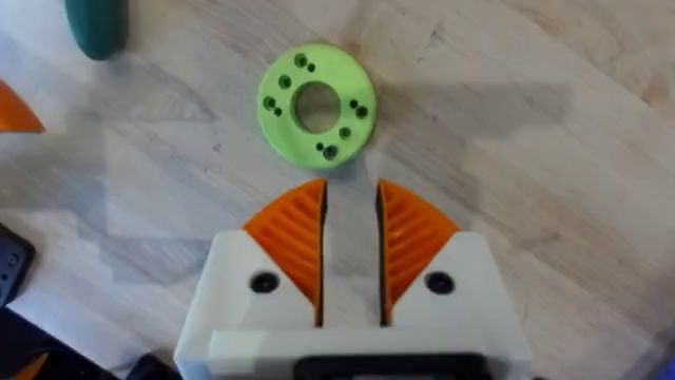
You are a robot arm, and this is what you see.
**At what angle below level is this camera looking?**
77°

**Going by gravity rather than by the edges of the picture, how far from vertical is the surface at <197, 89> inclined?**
90°

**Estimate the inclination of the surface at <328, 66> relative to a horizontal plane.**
3°

